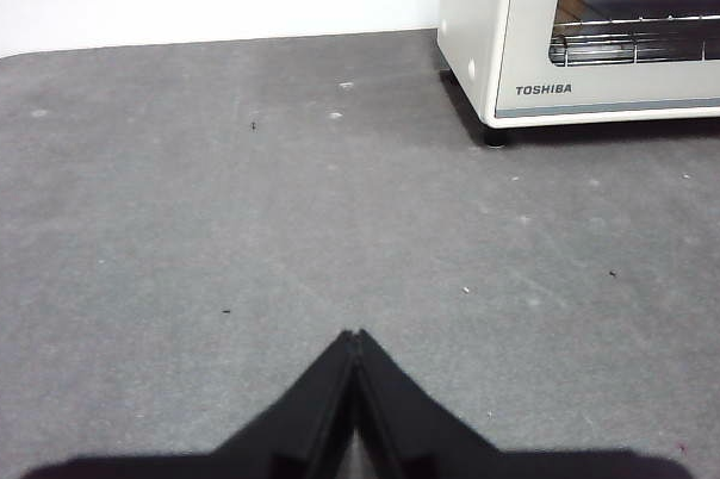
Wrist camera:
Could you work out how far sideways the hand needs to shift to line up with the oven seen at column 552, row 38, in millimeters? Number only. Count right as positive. 135
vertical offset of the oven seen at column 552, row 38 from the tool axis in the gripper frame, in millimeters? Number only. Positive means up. 69
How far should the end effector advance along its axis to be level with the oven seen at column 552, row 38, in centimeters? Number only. 29.2
